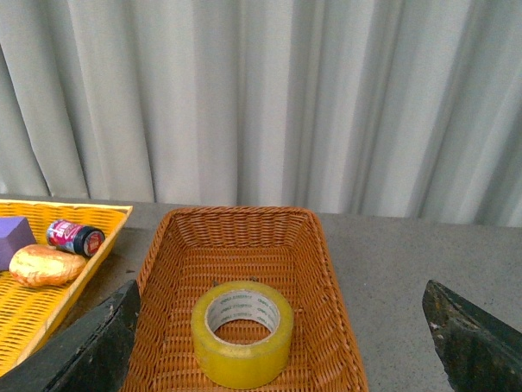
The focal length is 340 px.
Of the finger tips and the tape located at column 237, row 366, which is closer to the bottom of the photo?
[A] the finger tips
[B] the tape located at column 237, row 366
B

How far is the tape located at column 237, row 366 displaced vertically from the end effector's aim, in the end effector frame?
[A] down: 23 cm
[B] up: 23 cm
A

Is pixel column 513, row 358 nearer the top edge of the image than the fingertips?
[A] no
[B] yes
A

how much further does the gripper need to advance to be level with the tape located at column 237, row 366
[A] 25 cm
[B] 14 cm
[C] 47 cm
B

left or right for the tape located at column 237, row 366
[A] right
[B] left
B

